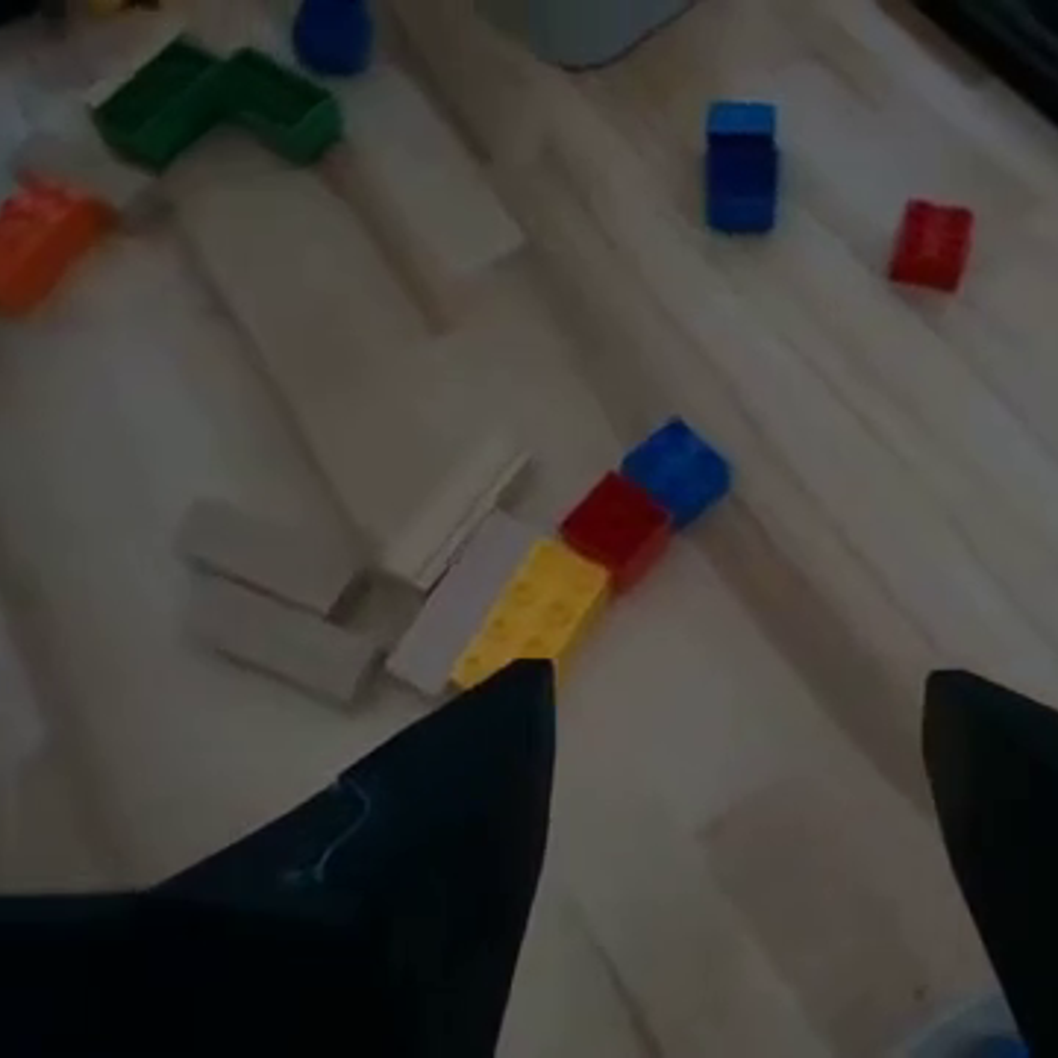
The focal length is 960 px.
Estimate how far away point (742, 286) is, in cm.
43.8
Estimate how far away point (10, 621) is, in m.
0.382
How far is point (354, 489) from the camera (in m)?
0.402
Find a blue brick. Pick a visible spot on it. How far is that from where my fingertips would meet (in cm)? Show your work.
Where the fingertips would meet: at (752, 696), depth: about 10.9 cm
Blue brick: at (674, 465), depth: about 37.8 cm
Ahead = object depth - fingertip depth = 37.8 - 10.9 = 26.9 cm
Right of the fingertips: about -0.5 cm
Down from the fingertips: about -4.5 cm
Total distance = sqrt(ahead^2 + right^2 + down^2) = sqrt(26.9^2 + (-0.5)^2 + (-4.5)^2) = 27.3 cm
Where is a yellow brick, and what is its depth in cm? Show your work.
Location: (551, 601)
Edge pixels: (494, 602), (568, 651)
Span in pixels = sqrt((568 - 494)^2 + (651 - 602)^2) = 89 px
Real span: about 3.4 cm
Distance = focal length * real span / span in pixels = 960 * 3.4 / 89 = 36.7 cm
